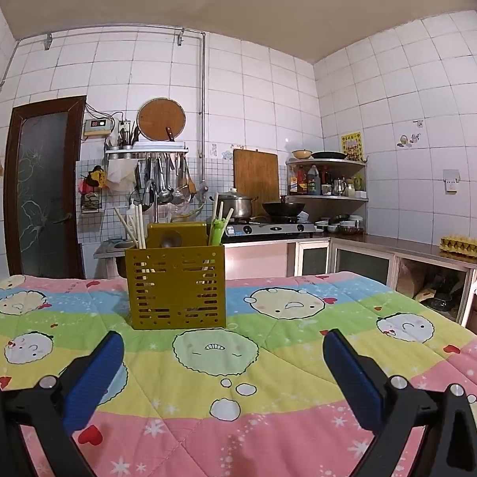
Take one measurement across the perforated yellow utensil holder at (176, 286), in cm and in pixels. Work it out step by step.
True span: about 15.0 cm
Edge pixels: (128, 289), (225, 286)
Span in pixels = sqrt((225 - 128)^2 + (289 - 286)^2) = 97 px
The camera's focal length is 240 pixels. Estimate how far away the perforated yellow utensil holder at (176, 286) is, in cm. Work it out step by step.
Depth = focal length * true span / span in pixels = 240 * 15.0 / 97 = 37.1 cm
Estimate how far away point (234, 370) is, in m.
0.263
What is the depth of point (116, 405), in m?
0.195
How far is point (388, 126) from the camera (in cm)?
147.4
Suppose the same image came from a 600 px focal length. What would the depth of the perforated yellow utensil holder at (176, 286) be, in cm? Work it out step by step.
Depth = focal length * true span / span in pixels = 600 * 15.0 / 97 = 92.8 cm
